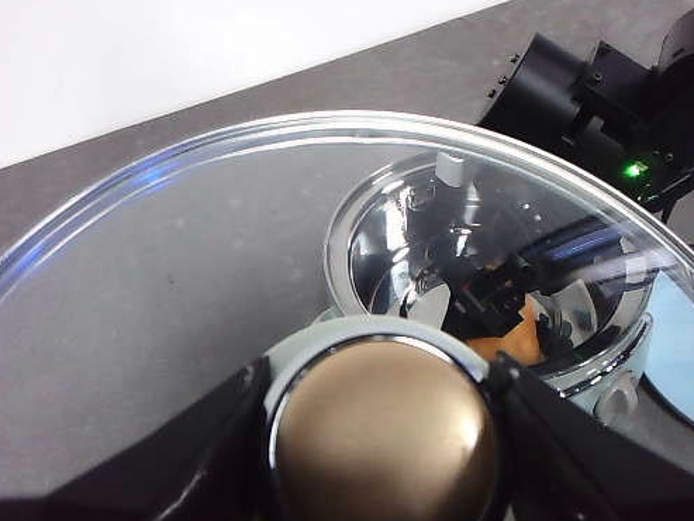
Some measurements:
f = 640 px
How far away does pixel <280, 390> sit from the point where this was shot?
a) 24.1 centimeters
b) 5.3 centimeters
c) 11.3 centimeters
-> c) 11.3 centimeters
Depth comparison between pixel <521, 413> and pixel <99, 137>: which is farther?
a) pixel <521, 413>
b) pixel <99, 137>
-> b) pixel <99, 137>
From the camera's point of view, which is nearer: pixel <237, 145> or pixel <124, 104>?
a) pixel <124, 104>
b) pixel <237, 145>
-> b) pixel <237, 145>
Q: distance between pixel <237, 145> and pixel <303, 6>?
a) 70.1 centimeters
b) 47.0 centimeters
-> a) 70.1 centimeters
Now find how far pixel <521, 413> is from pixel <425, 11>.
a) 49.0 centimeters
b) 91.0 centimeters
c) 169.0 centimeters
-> b) 91.0 centimeters
